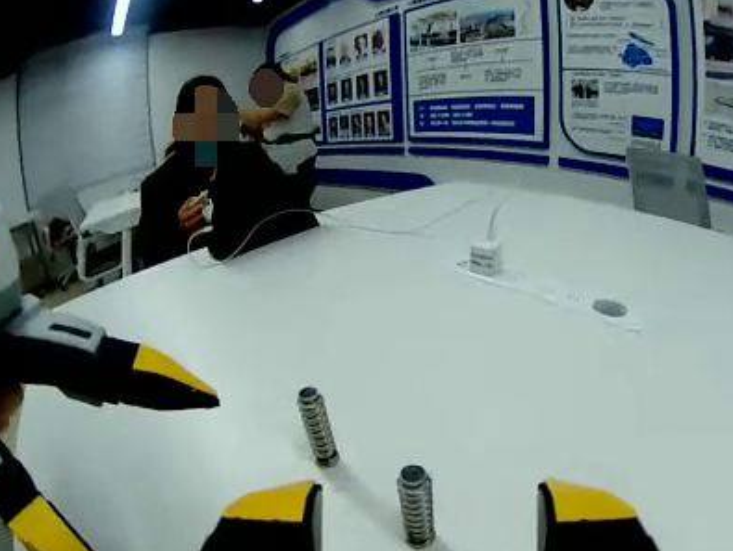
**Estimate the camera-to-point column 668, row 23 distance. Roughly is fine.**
1.2 m

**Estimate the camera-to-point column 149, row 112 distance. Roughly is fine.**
3.8 m

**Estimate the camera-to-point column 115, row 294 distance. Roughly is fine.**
0.6 m

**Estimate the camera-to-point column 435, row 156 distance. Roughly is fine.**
2.8 m

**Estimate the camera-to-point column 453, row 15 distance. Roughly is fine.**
2.2 m

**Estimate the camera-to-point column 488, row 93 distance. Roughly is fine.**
2.2 m

